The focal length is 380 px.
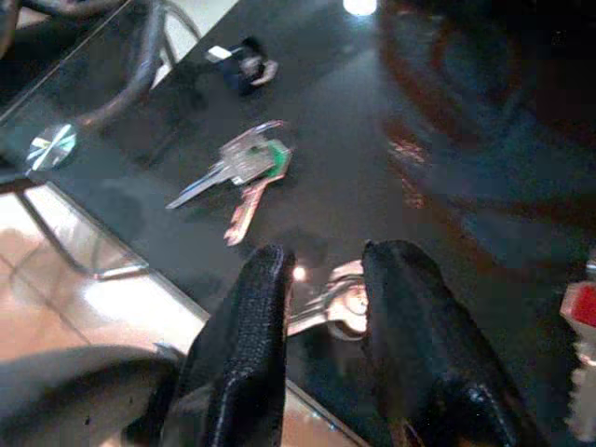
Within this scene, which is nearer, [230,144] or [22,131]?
[230,144]

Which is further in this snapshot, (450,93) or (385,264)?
(450,93)

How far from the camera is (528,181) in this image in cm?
14.6

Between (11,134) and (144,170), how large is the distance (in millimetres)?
100

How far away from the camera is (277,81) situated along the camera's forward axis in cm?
18.9

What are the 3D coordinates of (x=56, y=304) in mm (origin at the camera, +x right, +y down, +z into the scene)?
(-537, 189, 831)

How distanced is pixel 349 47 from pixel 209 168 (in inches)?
3.70

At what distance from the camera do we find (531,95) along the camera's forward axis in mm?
161

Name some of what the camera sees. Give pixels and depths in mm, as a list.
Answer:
- single silver key [334, 297]: 140 mm

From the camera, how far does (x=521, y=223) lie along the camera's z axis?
0.140 meters

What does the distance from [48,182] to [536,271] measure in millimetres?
229

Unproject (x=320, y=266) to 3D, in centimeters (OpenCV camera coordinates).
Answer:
(0.9, 1.8, 14.7)

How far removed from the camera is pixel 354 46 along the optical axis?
190 mm

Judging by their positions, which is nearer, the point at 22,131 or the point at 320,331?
the point at 320,331

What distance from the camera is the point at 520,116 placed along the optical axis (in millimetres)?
158

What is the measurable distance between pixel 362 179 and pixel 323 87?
0.055 m

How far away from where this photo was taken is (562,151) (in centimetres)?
14.8

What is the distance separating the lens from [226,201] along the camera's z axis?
16.7cm
